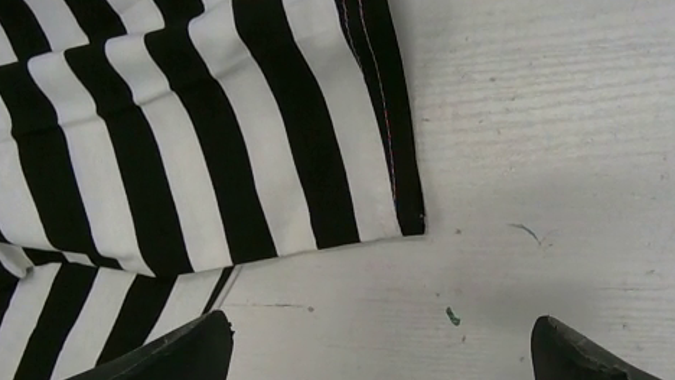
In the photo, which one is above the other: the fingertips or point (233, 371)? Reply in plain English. In the photo, the fingertips are above point (233, 371).
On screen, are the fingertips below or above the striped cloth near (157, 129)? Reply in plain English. In the camera image, the fingertips are below the striped cloth near (157, 129).
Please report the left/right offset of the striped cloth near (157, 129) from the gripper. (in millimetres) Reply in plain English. Measured sideways from the fingers, the position of the striped cloth near (157, 129) is 97 millimetres left.
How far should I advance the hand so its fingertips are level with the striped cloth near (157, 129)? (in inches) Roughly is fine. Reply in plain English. The forward distance from the fingertips along the gripper's pointing direction to the striped cloth near (157, 129) is 4 inches.
